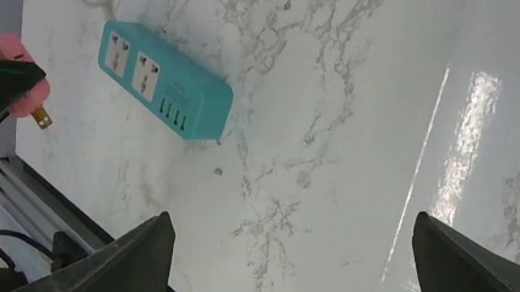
Q1. Would the gripper's fingertips need to travel more than 0.1 metres in a straight line to reach the teal power strip? True or false?
A1. True.

Q2. If the gripper's fingertips can go 0.4 metres, is the pink plug too far away to reach in a straight line? True or false?
A2. False.

